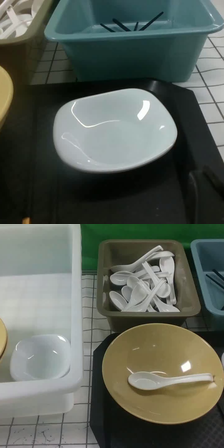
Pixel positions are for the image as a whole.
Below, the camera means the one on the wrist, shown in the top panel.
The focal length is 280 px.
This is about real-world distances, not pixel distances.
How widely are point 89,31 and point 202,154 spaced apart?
16.80 inches

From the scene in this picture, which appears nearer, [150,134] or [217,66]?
[150,134]

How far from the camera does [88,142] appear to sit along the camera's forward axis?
31.6 cm

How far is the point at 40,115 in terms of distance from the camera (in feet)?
1.25

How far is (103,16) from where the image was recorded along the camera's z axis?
2.018ft

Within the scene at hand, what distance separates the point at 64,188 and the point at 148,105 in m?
0.14

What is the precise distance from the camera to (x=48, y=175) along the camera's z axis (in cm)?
29.4

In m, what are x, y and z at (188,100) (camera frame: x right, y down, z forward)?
(0.090, -0.013, 0.327)

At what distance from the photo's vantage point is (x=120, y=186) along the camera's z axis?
0.27m

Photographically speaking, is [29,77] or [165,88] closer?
[165,88]

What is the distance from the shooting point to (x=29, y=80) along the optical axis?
1.466 ft

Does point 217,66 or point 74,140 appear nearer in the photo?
point 74,140

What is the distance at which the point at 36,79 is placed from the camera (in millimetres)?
466

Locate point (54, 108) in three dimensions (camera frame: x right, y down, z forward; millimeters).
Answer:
(-78, -4, 390)

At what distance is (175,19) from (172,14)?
0.02 metres

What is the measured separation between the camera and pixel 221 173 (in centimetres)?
23.9

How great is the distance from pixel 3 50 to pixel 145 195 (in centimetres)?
26.2
